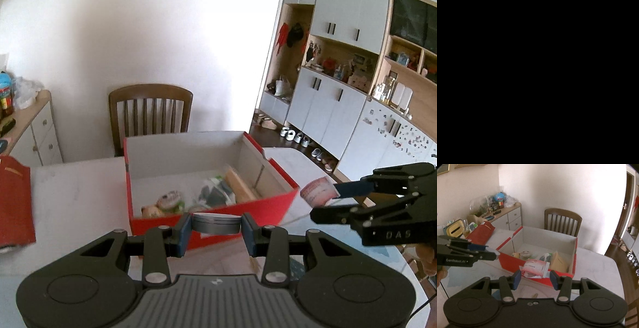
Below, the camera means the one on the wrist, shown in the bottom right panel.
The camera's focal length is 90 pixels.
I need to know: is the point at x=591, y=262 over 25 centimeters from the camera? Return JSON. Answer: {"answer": true}
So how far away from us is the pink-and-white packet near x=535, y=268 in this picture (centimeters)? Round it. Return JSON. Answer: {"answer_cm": 14}
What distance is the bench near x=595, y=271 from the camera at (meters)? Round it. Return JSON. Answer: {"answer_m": 0.37}
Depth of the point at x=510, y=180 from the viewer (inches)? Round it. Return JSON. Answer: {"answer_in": 38}
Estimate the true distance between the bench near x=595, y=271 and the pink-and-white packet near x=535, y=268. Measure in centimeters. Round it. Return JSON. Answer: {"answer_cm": 37}
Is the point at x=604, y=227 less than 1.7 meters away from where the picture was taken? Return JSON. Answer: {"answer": true}
